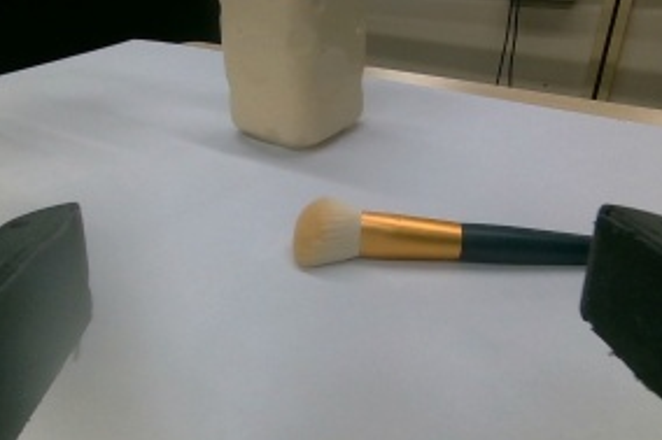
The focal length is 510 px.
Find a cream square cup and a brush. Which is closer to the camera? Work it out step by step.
Cream square cup: at (290, 26), depth ≈ 30.7 cm
Brush: at (341, 233), depth ≈ 23.3 cm
Comparison: 23.3 < 30.7
Closer: brush
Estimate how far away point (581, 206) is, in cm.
27.4
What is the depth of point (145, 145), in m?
0.381
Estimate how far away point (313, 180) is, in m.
0.316
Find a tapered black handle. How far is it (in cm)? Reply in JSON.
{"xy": [497, 243], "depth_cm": 22.9}
